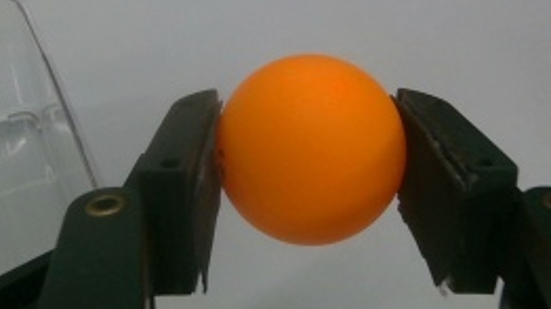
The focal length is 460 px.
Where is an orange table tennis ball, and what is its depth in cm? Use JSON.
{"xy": [310, 135], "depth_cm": 7.2}
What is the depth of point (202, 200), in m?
0.080
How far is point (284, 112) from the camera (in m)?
0.073
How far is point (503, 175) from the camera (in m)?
0.067
